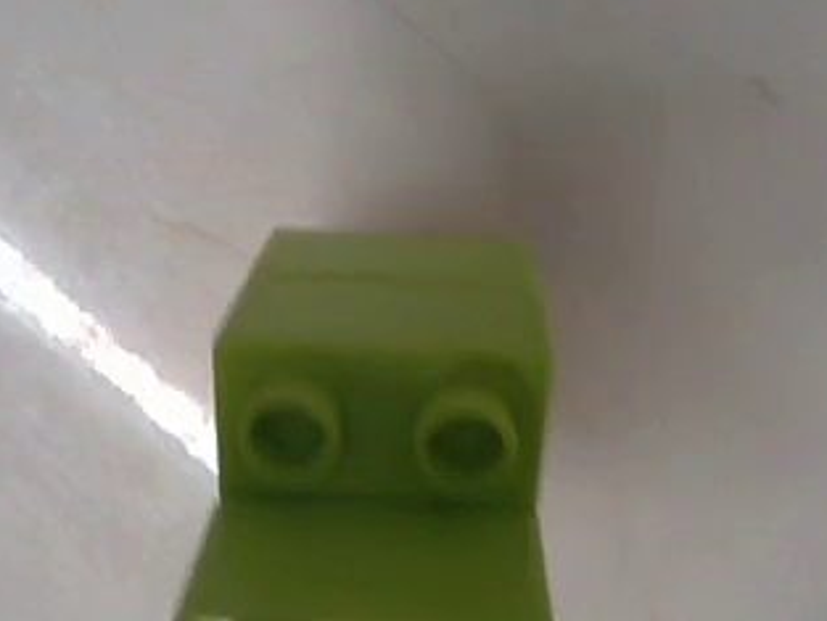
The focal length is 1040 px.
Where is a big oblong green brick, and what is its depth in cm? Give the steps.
Position in the image: (363, 384)
Edges: (214, 372), (550, 377)
Span in pixels = sqrt((550 - 214)^2 + (377 - 372)^2) = 336 px
Actual span: about 3.1 cm
Depth = focal length * actual span / span in pixels = 1040 * 3.1 / 336 = 9.6 cm
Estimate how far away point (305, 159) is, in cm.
16.4
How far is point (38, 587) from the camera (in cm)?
20.7
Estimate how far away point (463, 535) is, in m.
0.096
